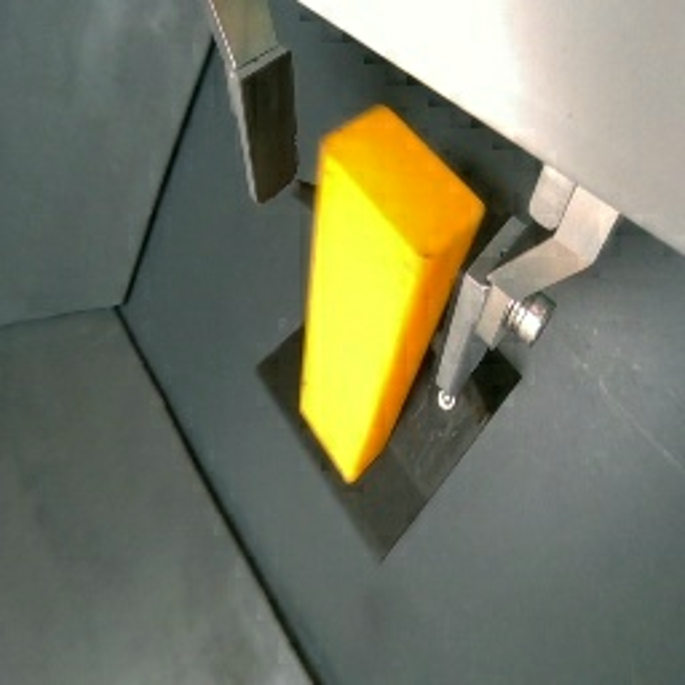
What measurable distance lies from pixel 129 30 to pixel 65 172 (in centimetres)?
10.9

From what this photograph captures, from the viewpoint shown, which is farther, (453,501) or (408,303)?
(453,501)

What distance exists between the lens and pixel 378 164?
137mm

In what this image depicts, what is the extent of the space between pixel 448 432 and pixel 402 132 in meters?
0.141

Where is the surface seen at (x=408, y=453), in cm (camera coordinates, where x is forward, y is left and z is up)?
(25.5, -4.5, -5.1)

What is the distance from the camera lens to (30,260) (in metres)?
0.385

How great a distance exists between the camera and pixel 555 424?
0.217m

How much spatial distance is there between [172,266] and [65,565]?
204mm

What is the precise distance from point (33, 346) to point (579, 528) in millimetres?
468

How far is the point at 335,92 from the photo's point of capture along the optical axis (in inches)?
10.68

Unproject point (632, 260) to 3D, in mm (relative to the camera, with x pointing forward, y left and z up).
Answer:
(194, -140, 29)

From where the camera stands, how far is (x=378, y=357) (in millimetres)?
162

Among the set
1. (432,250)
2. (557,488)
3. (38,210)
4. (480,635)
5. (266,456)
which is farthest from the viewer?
(38,210)

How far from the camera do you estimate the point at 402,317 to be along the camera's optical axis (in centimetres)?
14.2

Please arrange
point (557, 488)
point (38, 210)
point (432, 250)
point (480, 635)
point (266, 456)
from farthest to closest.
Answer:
1. point (38, 210)
2. point (266, 456)
3. point (480, 635)
4. point (557, 488)
5. point (432, 250)

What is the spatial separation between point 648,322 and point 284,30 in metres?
0.257

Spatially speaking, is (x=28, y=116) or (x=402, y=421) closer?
(x=402, y=421)

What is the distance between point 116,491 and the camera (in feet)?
1.167

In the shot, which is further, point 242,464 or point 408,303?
point 242,464

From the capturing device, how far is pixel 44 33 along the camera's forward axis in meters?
0.311

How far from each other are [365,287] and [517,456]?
133 mm

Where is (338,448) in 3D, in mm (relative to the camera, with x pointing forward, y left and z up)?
(238, -2, -45)

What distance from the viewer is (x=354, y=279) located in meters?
0.154
